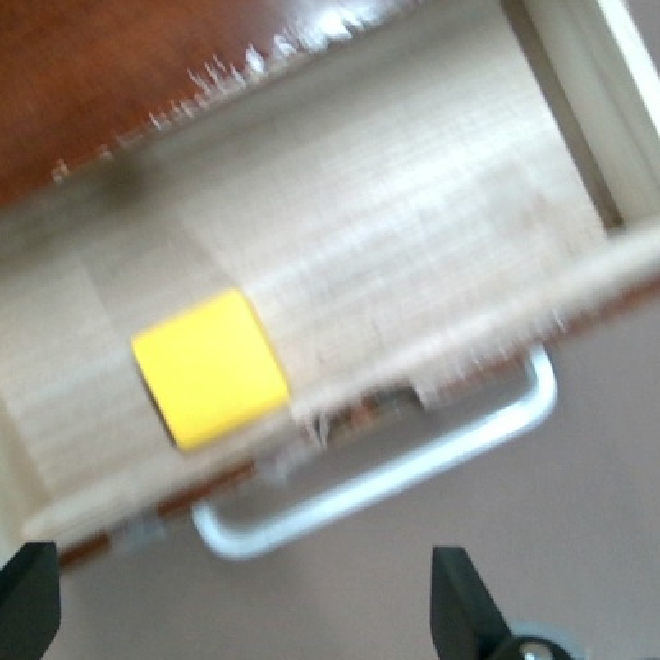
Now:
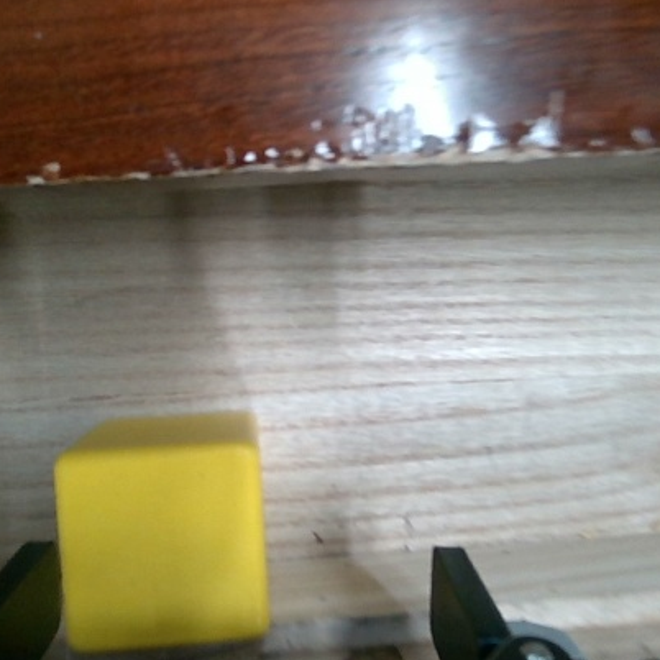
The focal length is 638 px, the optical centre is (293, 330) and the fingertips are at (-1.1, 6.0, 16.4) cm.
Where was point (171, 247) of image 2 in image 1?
[152, 214]
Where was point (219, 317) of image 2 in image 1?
[201, 245]
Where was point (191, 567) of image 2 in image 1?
[231, 380]
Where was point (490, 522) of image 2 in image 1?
[429, 306]
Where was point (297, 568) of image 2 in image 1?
[313, 381]
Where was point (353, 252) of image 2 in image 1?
[266, 170]
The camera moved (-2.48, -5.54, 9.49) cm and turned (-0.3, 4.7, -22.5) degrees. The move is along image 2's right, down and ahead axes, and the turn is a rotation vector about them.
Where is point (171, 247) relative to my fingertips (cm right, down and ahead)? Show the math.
Same point in image 1: (152, 214)
Lens distortion: small
Corrected for the turn = (152, 214) rotated by (0.3, -4.7, 22.5) degrees = (155, 152)
Disparity in y = 152 - 247 = -95 px
Pixels from centre = 152 - 330 = -178 px
Depth = (focal length * move down - pixels from centre * move ahead) / disparity = (638 * (-5.54) - (-178) * 9.49) / (-95) = (-3534.52 - (-1689.22)) / (-95) = -1845.3 / (-95) = 19.4 cm
Right of the camera = (x - centre x) * depth / focal length = (171 - 293) * 19.4 / 638 = -3.7 cm
Down from the camera = (y - centre y) * depth / focal length = (247 - 330) * 19.4 / 638 = -2.5 cm
From the fingertips = (right, down, depth) - fingertips = (-3.7, -2.5, 19.4) - (-1.1, 6.0, 16.4) = (-2.6, -8.5, 3.0) cm
Between the fingers? no
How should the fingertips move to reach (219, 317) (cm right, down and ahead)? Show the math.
Same point in image 1: (201, 245)
Lens distortion: small
Corrected for the turn = (201, 245) rotated by (0.3, -4.7, 22.5) degrees = (189, 201)
Disparity in y = 201 - 317 = -116 px
Pixels from centre = 201 - 330 = -129 px
Depth = (focal length * move down - pixels from centre * move ahead) / disparity = (638 * (-5.54) - (-129) * 9.49) / (-116) = (-3534.52 - (-1224.21)) / (-116) = -2310.31 / (-116) = 19.9 cm
Right of the camera = (x - centre x) * depth / focal length = (219 - 293) * 19.9 / 638 = -2.3 cm
Down from the camera = (y - centre y) * depth / focal length = (317 - 330) * 19.9 / 638 = -0.4 cm
From the fingertips = (right, down, depth) - fingertips = (-2.3, -0.4, 19.9) - (-1.1, 6.0, 16.4) = (-1.2, -6.4, 3.5) cm
Between the fingers? no
